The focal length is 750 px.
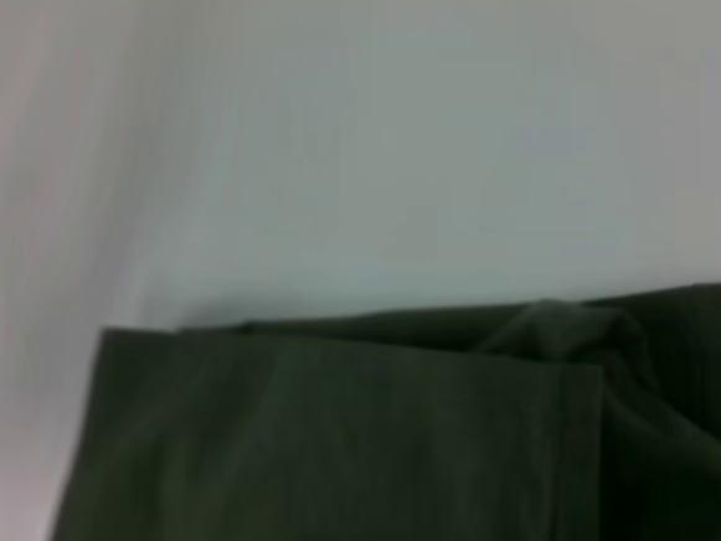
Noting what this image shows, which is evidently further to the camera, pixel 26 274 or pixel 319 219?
pixel 26 274

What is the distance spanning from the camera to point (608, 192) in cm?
24.8

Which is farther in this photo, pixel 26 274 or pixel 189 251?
pixel 26 274

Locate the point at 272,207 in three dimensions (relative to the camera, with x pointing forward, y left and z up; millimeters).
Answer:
(343, 40, 29)

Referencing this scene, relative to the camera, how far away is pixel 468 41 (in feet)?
0.989

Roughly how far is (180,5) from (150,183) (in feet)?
0.360

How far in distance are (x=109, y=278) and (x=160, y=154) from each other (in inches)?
2.83

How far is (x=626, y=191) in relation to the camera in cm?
24.4

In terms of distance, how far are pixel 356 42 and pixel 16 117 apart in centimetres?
30.4

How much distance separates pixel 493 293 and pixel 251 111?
172mm

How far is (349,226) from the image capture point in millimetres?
312

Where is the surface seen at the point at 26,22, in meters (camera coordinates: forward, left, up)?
(0.556, 0.244, 0.181)

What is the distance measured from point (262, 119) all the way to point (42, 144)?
0.207m

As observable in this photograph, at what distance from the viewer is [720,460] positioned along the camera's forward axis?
0.200 m

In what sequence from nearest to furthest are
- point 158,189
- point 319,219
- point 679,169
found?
point 679,169, point 319,219, point 158,189

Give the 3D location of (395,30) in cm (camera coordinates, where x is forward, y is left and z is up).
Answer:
(32.7, -1.5, 10.4)

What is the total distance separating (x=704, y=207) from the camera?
8.96 inches

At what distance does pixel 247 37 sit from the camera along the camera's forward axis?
0.390 m

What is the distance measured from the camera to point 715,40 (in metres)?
0.239

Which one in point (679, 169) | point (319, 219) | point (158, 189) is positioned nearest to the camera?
point (679, 169)

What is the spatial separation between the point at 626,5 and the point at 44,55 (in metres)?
0.412

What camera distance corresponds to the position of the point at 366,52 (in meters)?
0.334

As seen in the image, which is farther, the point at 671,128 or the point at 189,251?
the point at 189,251
